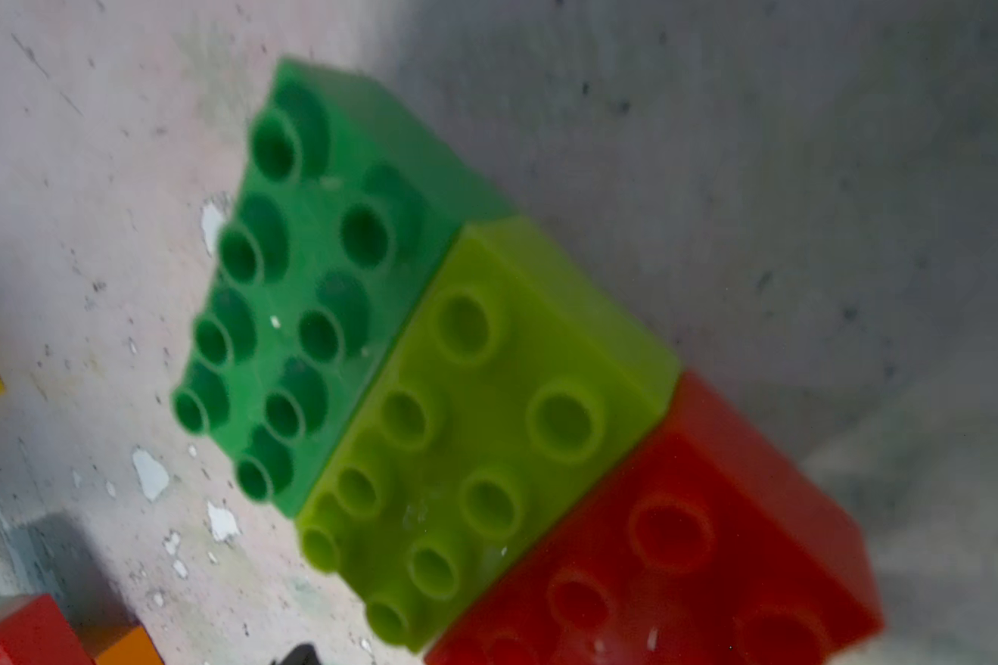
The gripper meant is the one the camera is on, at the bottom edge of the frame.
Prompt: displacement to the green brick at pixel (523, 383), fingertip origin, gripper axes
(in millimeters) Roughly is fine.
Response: right by 2, up by 57 and back by 5

